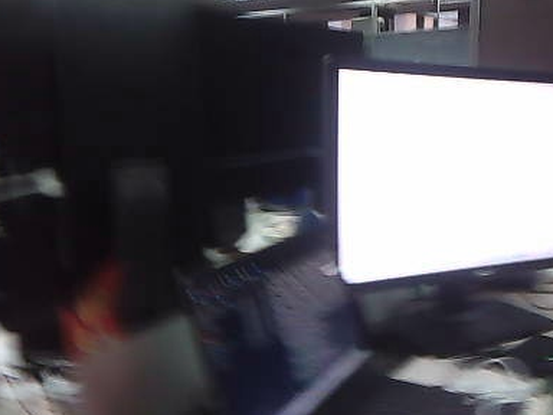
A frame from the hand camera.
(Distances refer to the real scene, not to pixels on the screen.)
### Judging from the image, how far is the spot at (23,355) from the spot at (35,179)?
24.1 cm.

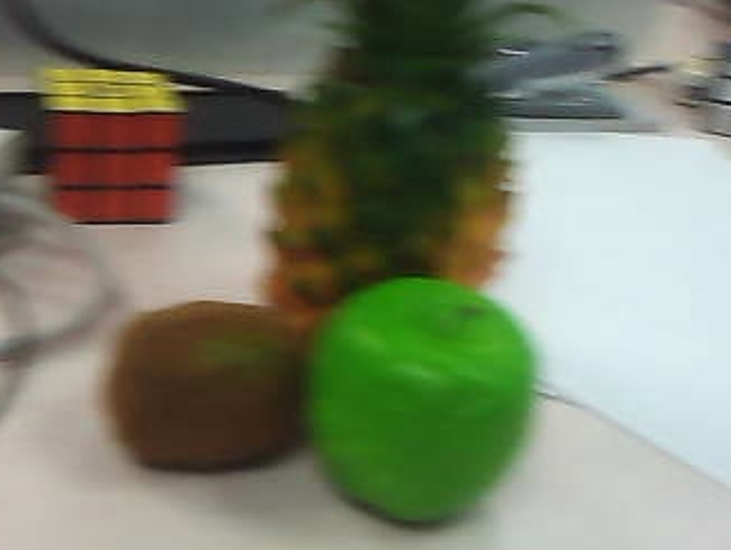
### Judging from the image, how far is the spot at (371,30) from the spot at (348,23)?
1.4 cm.

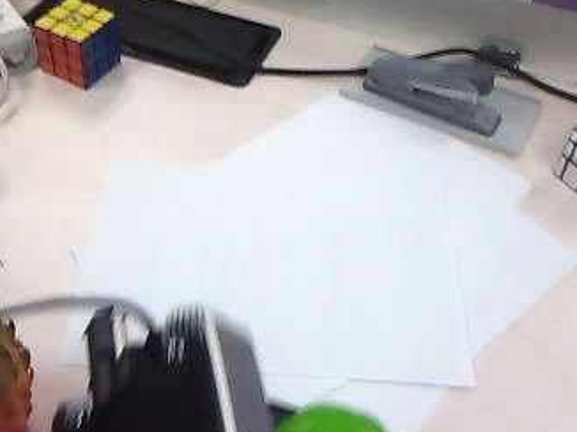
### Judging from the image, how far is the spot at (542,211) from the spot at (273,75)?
29.4 cm.

